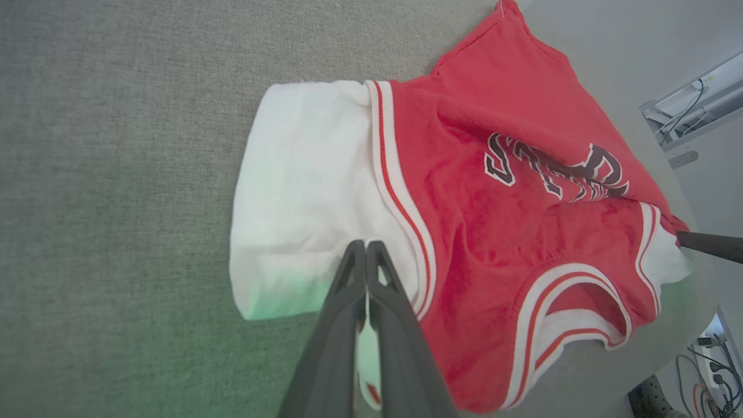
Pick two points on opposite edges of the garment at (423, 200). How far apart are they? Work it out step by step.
Actual size ≈ 18.4 cm
Edge pixels: (357, 83), (530, 387)
Size in the image = √((530 - 357)² + (387 - 83)²) = 350 px
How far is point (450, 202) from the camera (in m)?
0.155
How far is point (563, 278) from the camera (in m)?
0.182
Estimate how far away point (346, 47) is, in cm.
17.8
